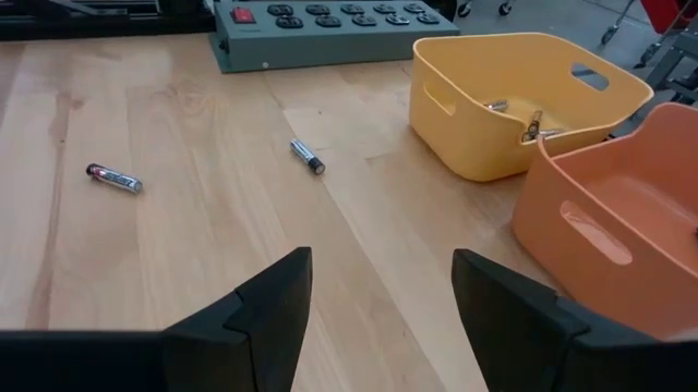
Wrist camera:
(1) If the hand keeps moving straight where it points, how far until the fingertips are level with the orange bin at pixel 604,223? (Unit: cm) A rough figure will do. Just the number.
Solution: 8
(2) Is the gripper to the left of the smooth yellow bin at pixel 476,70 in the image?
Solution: Yes
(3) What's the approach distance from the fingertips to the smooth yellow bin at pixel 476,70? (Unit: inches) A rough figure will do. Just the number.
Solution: 12
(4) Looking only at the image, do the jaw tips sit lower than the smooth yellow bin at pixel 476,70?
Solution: Yes
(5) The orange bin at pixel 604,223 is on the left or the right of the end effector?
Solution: right
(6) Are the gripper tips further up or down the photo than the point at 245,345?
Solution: Up
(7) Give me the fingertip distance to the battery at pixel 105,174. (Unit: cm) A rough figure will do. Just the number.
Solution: 24
